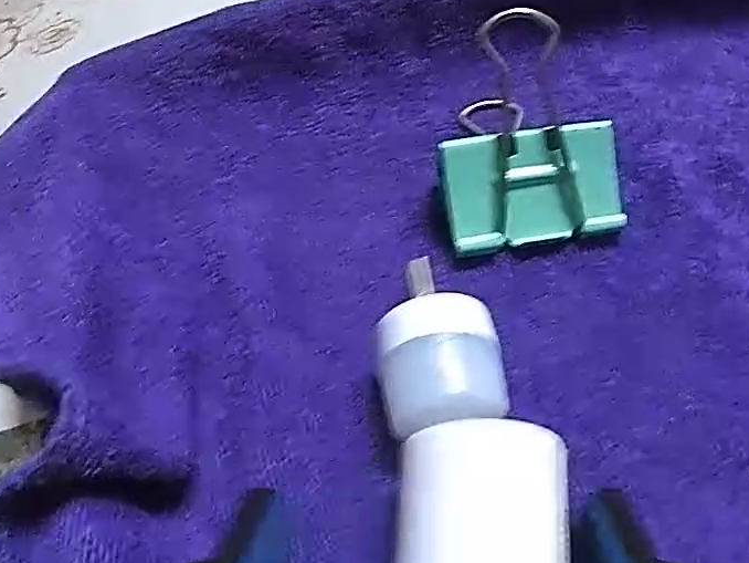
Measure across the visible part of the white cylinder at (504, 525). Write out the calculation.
Real span ≈ 2.7 cm
Opposite edges: (398, 525), (567, 525)
Span in the image = 567 - 398 = 169 px
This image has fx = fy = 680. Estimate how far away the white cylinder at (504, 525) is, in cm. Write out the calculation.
Depth = focal length * real span / span in the image = 680 * 2.7 / 169 = 10.9 cm
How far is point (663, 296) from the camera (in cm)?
15.0
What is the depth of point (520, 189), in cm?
15.2
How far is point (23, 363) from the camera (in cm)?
9.8
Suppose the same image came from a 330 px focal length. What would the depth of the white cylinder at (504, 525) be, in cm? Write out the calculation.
Depth = focal length * real span / span in the image = 330 * 2.7 / 169 = 5.3 cm
